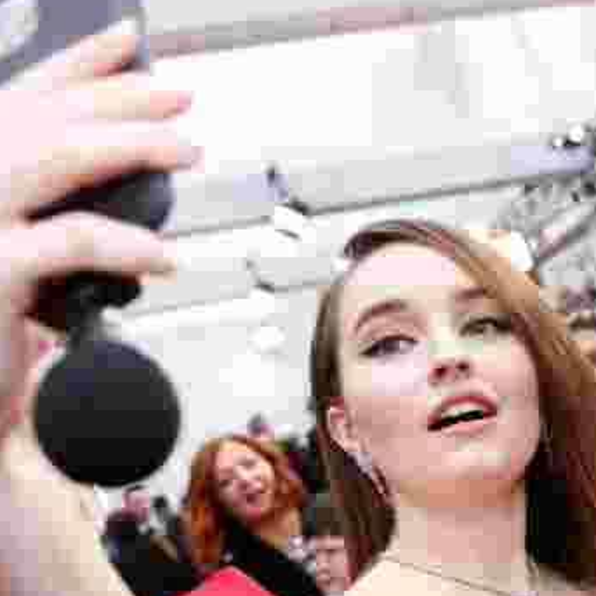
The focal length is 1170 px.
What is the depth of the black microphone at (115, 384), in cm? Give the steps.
Opposite edges: (106, 273), (106, 488)
Actual size across the line of sight ~ 10.8 cm
Size in the image = 488 - 273 = 215 px
Distance = focal length * actual size / size in the image = 1170 * 10.8 / 215 = 58.8 cm
